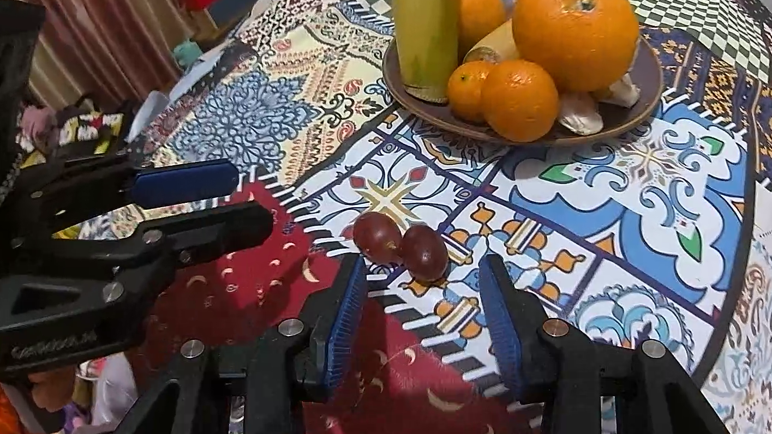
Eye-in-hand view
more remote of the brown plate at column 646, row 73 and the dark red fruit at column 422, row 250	the brown plate
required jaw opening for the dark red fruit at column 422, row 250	2 cm
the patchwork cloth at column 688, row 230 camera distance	12 cm
